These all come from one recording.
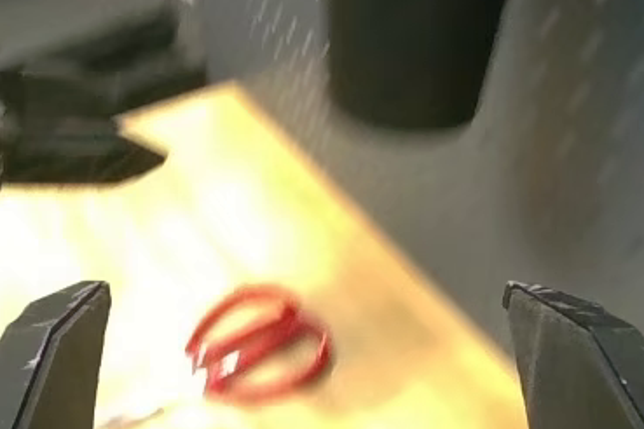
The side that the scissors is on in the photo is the left.
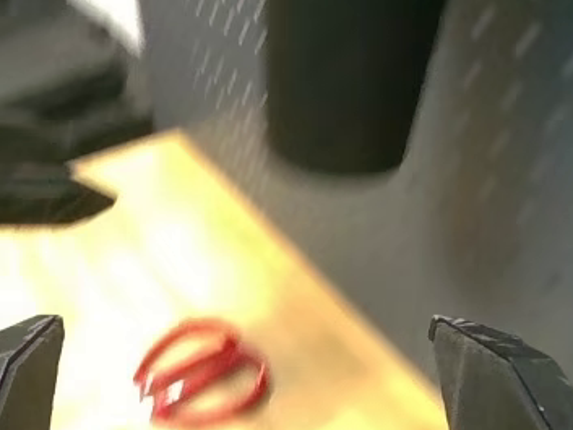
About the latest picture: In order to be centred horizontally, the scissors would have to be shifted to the right.
